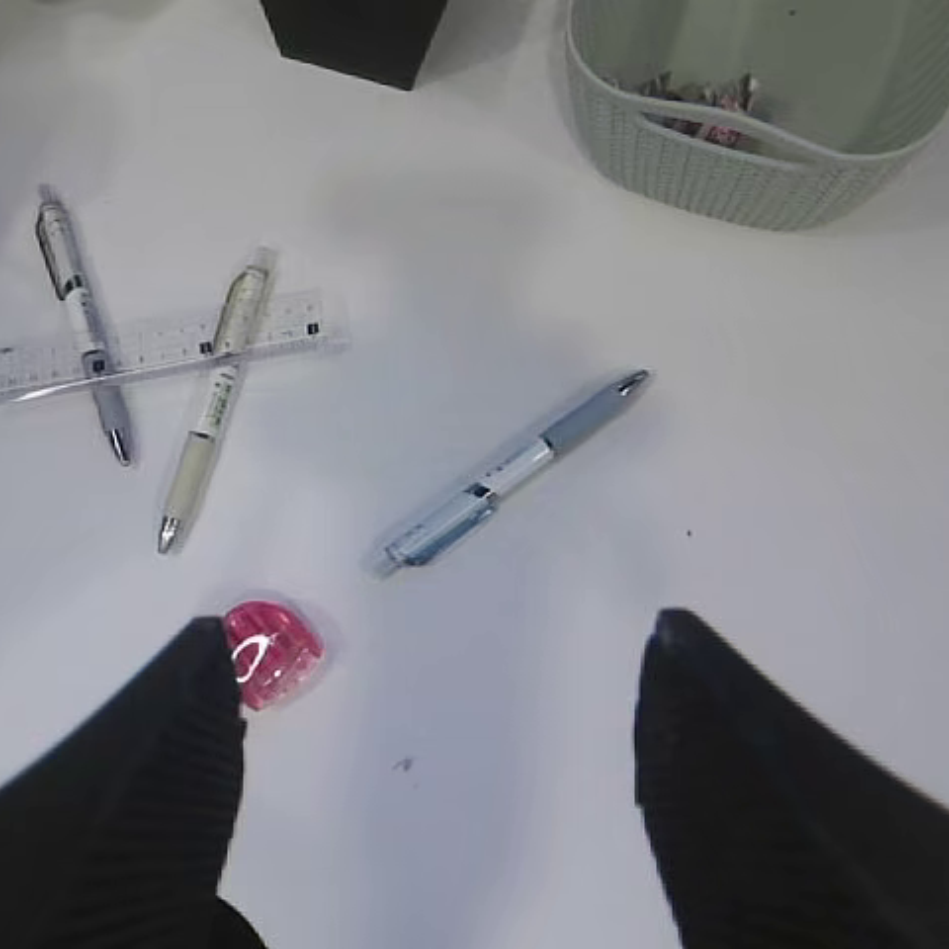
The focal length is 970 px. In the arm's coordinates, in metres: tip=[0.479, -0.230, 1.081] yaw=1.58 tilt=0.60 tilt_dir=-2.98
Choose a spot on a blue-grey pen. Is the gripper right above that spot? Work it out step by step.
Blue-grey pen: pixel (473, 505)
Going straight down, the gripper lands at: (493, 608)
Error right in the image ≈ -0.008 m
Error up in the image ≈ 0.044 m
Image right, in the arm's axes = (cos(yaw), sin(yaw)) = (cos(1.58), sin(1.58)) = (-0.009, 1.000)
Image up, in the arm's axes = (-sin(yaw), cos(yaw)) = (-1.000, -0.009)
Move = error right * image right + error up * image up = -0.008 * (-0.009, 1.000) + 0.044 * (-1.000, -0.009) = (-0.044, -0.008) m
Target = tip + move = (0.479, -0.230) + (-0.044, -0.008) = (0.435, -0.238) m
Length of the move = sqrt((-0.044)^2 + (-0.008)^2) = 0.045 m
Lined up (within 0.02 m)? 0.045 >= 0.02, so no
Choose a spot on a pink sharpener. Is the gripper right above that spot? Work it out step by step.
Pink sharpener: pixel (275, 651)
Going straight down, the gripper lands at: (493, 608)
Error right in the image ≈ -0.090 m
Error up in the image ≈ -0.015 m
Image right, in the arm's axes = (cos(yaw), sin(yaw)) = (cos(1.58), sin(1.58)) = (-0.009, 1.000)
Image up, in the arm's axes = (-sin(yaw), cos(yaw)) = (-1.000, -0.009)
Move = error right * image right + error up * image up = -0.090 * (-0.009, 1.000) + (-0.015) * (-1.000, -0.009) = (0.016, -0.090) m
Target = tip + move = (0.479, -0.230) + (0.016, -0.090) = (0.495, -0.320) m
Length of the move = sqrt(0.016^2 + (-0.090)^2) = 0.091 m
Lined up (within 0.02 m)? 0.091 >= 0.02, so no
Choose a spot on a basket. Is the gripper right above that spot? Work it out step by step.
Basket: pixel (861, 80)
Going straight down, the gripper lands at: (493, 608)
Error right in the image ≈ 0.175 m
Error up in the image ≈ 0.241 m
Image right, in the arm's axes = (cos(yaw), sin(yaw)) = (cos(1.58), sin(1.58)) = (-0.009, 1.000)
Image up, in the arm's axes = (-sin(yaw), cos(yaw)) = (-1.000, -0.009)
Move = error right * image right + error up * image up = 0.175 * (-0.009, 1.000) + 0.241 * (-1.000, -0.009) = (-0.243, 0.173) m
Target = tip + move = (0.479, -0.230) + (-0.243, 0.173) = (0.236, -0.057) m
Length of the move = sqrt((-0.243)^2 + 0.173^2) = 0.298 m
Lined up (within 0.02 m)? 0.298 >= 0.02, so no
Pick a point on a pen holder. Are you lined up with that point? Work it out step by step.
Pen holder: pixel (378, 40)
Going straight down, the gripper lands at: (493, 608)
Error right in the image ≈ -0.049 m
Error up in the image ≈ 0.261 m
Image right, in the arm's axes = (cos(yaw), sin(yaw)) = (cos(1.58), sin(1.58)) = (-0.009, 1.000)
Image up, in the arm's axes = (-sin(yaw), cos(yaw)) = (-1.000, -0.009)
Move = error right * image right + error up * image up = -0.049 * (-0.009, 1.000) + 0.261 * (-1.000, -0.009) = (-0.261, -0.051) m
Target = tip + move = (0.479, -0.230) + (-0.261, -0.051) = (0.218, -0.281) m
Length of the move = sqrt((-0.261)^2 + (-0.051)^2) = 0.266 m
Lined up (within 0.02 m)? 0.266 >= 0.02, so no
